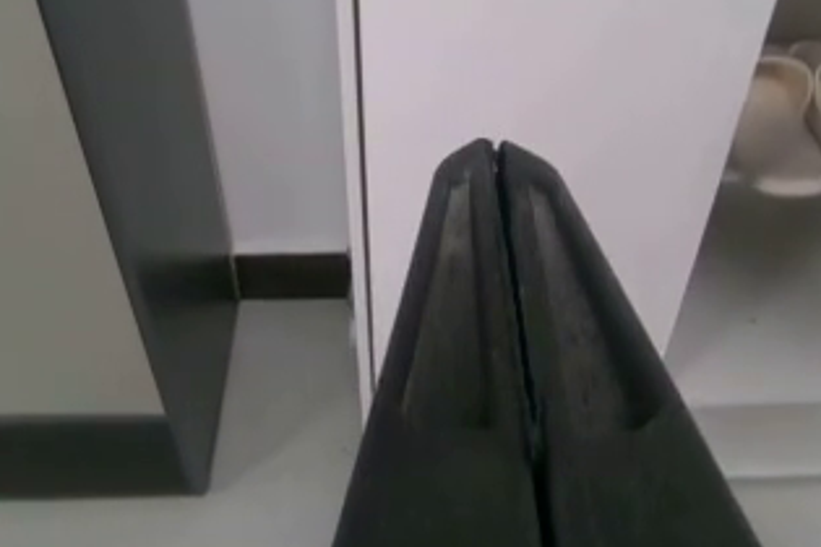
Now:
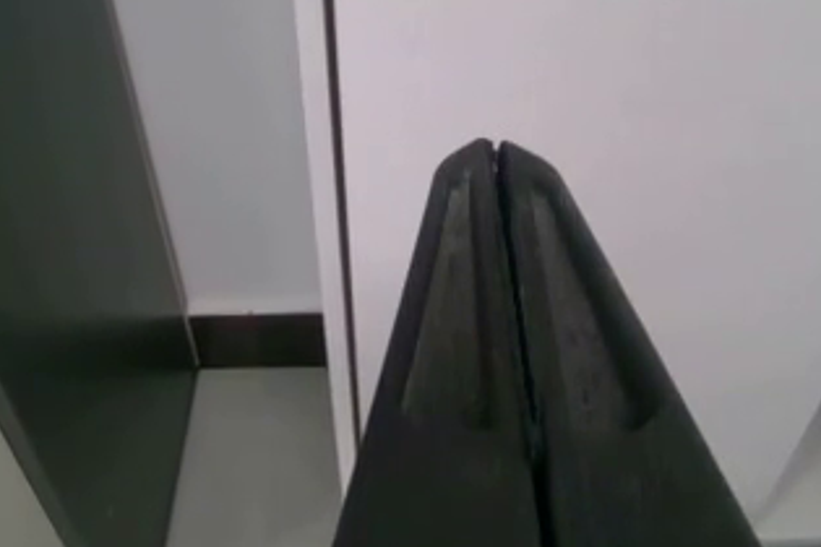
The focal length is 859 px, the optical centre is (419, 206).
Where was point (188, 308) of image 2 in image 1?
[234, 249]
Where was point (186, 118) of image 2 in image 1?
[239, 97]
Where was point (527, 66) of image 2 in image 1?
[475, 52]
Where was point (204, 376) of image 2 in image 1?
[244, 305]
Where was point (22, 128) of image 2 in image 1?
[145, 97]
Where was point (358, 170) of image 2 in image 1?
[375, 116]
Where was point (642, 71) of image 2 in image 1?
[544, 55]
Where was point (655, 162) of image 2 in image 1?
[557, 112]
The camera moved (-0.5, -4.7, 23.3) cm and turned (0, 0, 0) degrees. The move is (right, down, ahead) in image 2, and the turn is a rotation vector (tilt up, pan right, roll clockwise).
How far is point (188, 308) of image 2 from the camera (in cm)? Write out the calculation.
Same point in image 1: (234, 249)
Lens distortion: small
With the camera's turn undone = (234, 249) rotated by (0, 0, 0) degrees = (234, 249)
Disparity in y = 249 - 308 = -59 px
Pixels from centre = 249 - 206 = 43 px
Depth = (focal length * move down - pixels from centre * move ahead) / disparity = (859 * (-4.7) - 43 * 23.3) / (-59) = (-4037.3 - 1001.9) / (-59) = -5039.2 / (-59) = 85.4 cm
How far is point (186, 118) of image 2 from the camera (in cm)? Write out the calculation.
Same point in image 1: (239, 97)
Lens distortion: small
With the camera's turn undone = (239, 97) rotated by (0, 0, 0) degrees = (239, 97)
Disparity in x = 239 - 186 = 53 px
Pixels from centre = 239 - 419 = -180 px
Depth = (focal length * move right - pixels from centre * move ahead) / disparity = (859 * (-0.5) - (-180) * 23.3) / 53 = (-429.5 - (-4194)) / 53 = 3764.5 / 53 = 71.0 cm
